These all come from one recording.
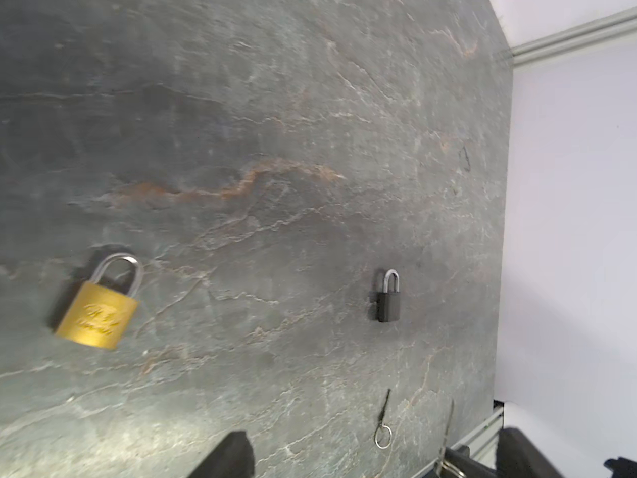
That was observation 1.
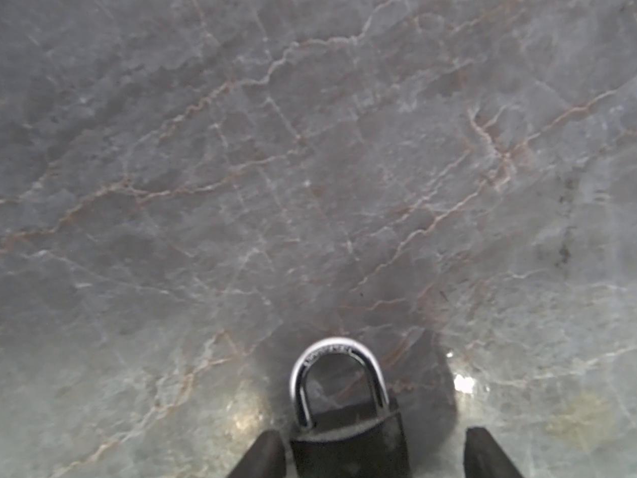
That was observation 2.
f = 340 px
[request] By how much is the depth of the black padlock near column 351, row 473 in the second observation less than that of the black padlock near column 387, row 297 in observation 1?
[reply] 0.255 m
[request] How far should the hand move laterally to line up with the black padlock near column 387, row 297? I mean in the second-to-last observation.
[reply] right by 0.024 m
